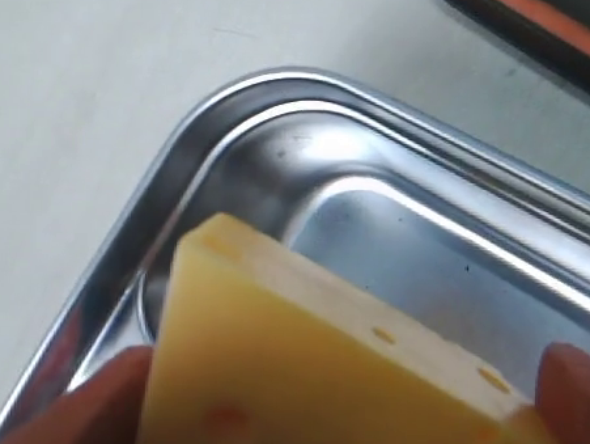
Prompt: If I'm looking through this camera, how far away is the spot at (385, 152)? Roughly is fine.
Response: 7 inches

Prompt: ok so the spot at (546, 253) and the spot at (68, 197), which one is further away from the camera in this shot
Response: the spot at (68, 197)

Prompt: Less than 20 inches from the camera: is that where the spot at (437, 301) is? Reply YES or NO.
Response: YES

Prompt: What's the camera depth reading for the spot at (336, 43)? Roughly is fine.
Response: 9 inches

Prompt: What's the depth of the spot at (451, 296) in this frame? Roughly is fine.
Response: 8 inches

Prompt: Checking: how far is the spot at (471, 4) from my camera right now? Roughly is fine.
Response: 8 inches

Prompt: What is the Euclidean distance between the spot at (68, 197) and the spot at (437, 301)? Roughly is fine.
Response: 6 inches

